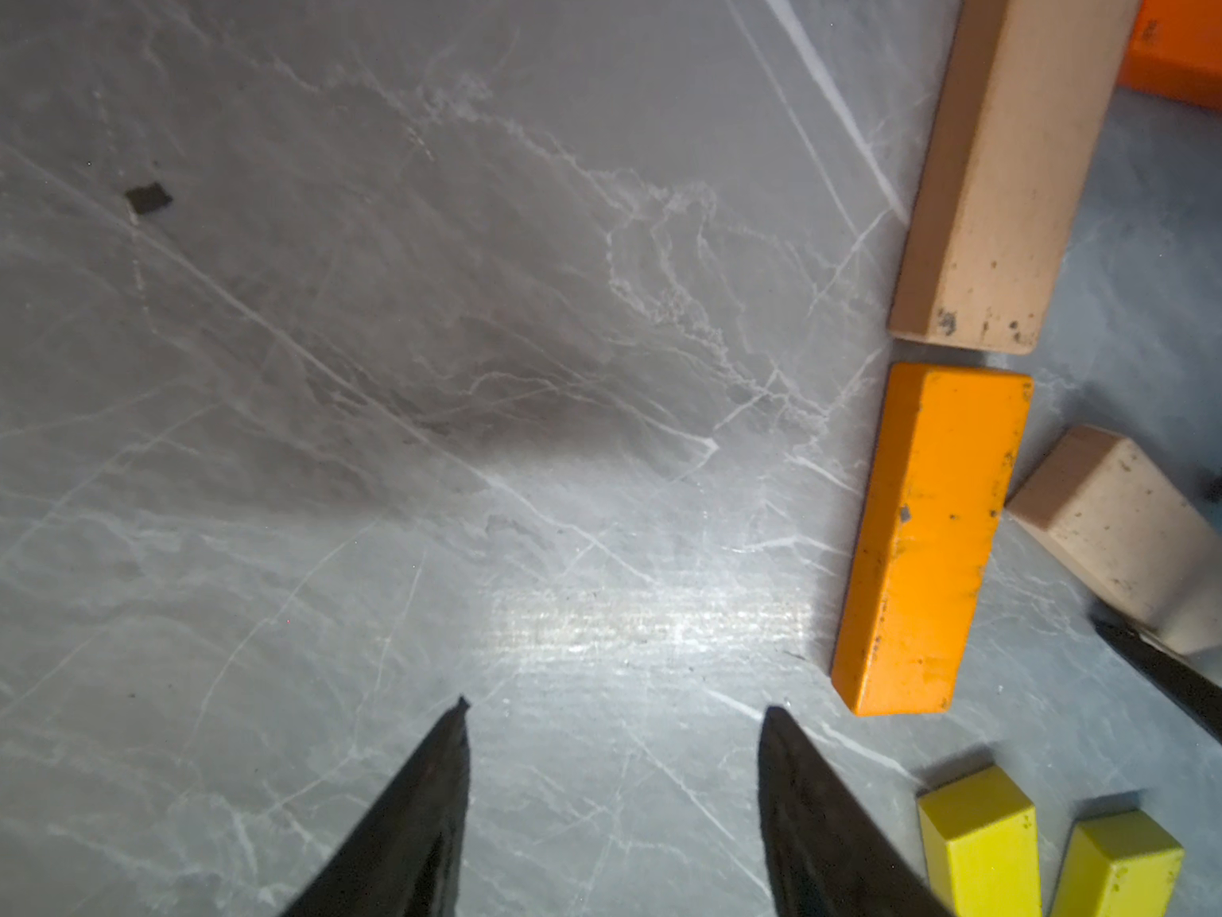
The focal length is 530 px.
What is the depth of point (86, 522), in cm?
11.3
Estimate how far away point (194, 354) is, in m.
0.109
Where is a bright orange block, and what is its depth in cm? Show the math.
Location: (956, 412)
Endpoints: (896, 713), (963, 368)
Span in the image = √((963 - 896)² + (713 - 368)²) = 351 px
Real span ≈ 8.6 cm
Depth = focal length × real span / span in the image = 530 × 8.6 / 351 = 13.0 cm
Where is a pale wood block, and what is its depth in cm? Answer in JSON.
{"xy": [1099, 505], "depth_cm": 13.4}
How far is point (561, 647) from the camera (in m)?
0.138
